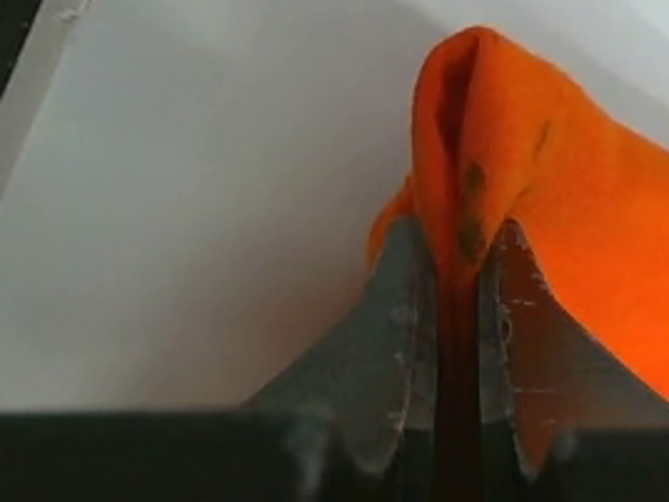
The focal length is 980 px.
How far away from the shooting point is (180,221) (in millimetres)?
181

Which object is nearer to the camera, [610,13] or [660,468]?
[660,468]

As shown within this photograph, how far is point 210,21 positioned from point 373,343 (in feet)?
0.31

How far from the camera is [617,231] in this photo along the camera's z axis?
0.21 m

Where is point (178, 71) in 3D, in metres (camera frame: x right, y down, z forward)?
(-0.027, -0.032, 0.173)

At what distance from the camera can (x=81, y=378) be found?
179 millimetres

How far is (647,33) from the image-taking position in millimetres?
244

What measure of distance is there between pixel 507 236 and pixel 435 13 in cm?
8.2

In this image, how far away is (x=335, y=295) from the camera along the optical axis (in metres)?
0.20

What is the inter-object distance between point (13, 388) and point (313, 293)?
0.06 meters

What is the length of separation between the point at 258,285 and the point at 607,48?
10.9 centimetres

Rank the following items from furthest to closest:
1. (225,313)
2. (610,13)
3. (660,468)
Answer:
(610,13), (225,313), (660,468)

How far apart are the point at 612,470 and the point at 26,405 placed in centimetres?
15.3

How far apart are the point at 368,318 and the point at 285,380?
18 mm

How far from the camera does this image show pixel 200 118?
0.585ft

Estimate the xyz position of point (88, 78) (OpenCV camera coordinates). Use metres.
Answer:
(-0.039, -0.028, 0.163)

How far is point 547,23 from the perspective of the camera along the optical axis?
22.1 cm

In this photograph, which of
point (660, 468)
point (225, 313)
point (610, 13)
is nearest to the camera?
point (660, 468)

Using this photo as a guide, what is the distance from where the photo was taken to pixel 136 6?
0.16m

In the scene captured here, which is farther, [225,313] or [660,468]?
[225,313]

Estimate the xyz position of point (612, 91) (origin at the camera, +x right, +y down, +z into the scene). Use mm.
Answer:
(71, -41, 240)

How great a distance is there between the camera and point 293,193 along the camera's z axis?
193mm
